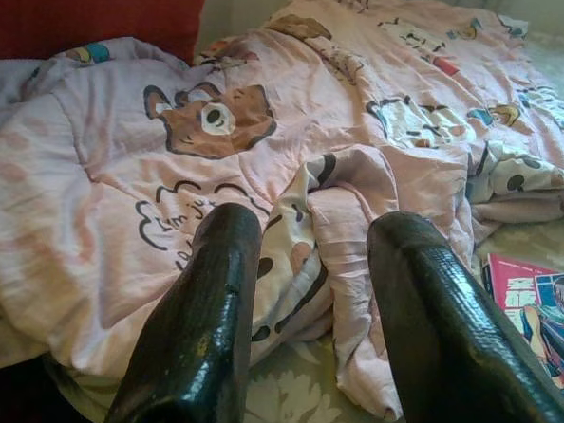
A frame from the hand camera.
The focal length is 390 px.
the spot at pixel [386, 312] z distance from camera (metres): 0.09
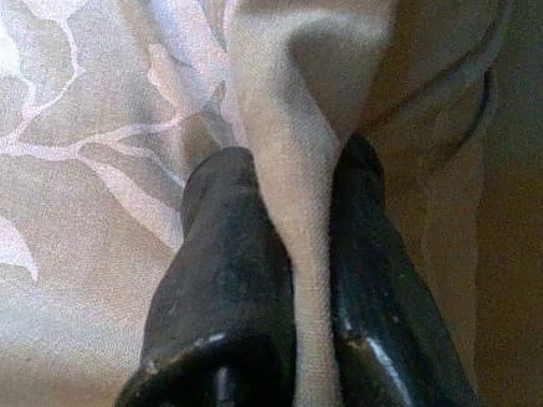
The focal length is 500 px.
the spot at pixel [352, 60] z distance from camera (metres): 0.07
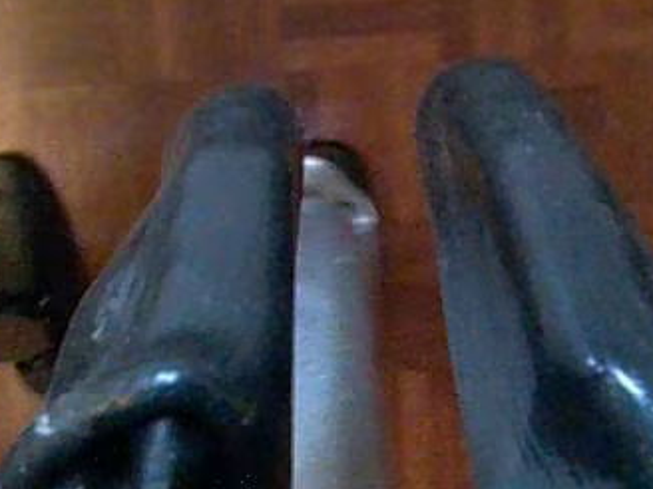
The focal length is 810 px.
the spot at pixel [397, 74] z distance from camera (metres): 0.64
